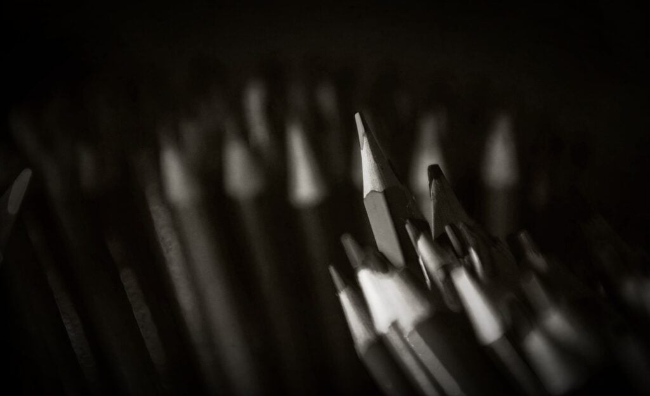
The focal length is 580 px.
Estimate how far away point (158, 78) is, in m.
0.145
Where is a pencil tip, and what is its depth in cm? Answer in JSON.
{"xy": [303, 168], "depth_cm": 15.0}
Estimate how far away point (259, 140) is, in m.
0.149
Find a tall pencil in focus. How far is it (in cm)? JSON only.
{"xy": [388, 204], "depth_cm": 12.1}
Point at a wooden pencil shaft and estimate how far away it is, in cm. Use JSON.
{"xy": [181, 279], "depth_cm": 15.0}
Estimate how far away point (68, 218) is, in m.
0.145
